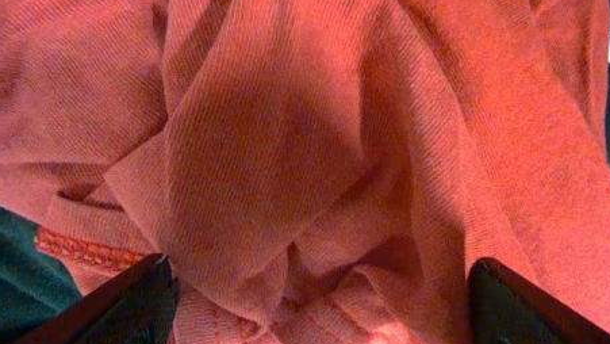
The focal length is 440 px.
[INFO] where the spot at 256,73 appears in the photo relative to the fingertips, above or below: above
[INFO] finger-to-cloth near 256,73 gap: 5cm
